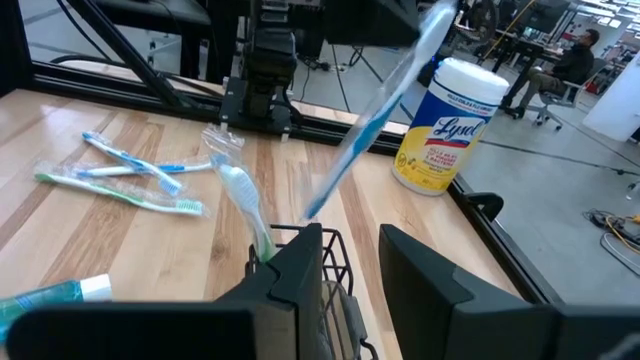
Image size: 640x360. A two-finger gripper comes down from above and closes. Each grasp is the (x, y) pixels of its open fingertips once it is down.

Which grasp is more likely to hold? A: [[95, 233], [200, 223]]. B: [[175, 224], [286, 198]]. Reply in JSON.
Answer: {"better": "B", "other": "misses"}

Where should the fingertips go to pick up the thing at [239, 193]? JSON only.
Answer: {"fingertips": [[198, 217], [272, 206]]}

